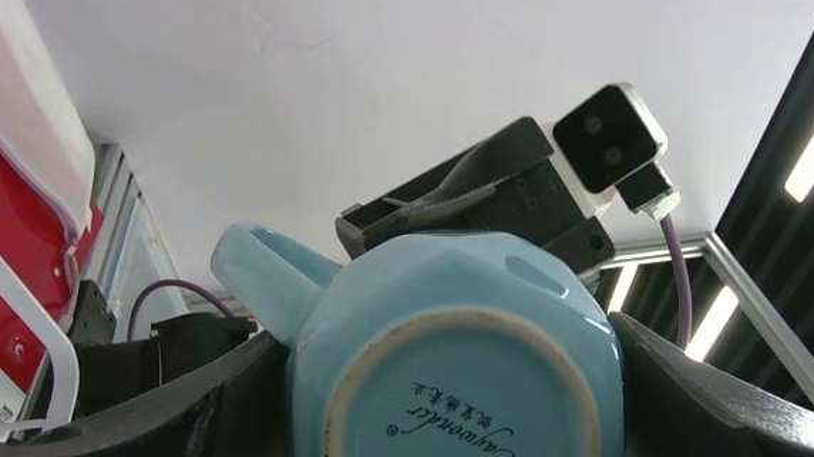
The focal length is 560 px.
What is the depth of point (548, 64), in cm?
70.9
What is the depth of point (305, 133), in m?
0.71
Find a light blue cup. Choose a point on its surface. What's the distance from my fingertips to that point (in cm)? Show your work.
Where the fingertips would meet: pixel (457, 324), depth ≈ 14.9 cm
Light blue cup: pixel (457, 383), depth ≈ 10.2 cm
Ahead = object depth - fingertip depth = 10.2 - 14.9 = -4.7 cm
Right of the fingertips ≈ 0.0 cm
Down from the fingertips ≈ 0.5 cm
Distance = sqrt(ahead^2 + right^2 + down^2) = sqrt((-4.7)^2 + 0.0^2 + 0.5^2) = 4.7 cm
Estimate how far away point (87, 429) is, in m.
0.07
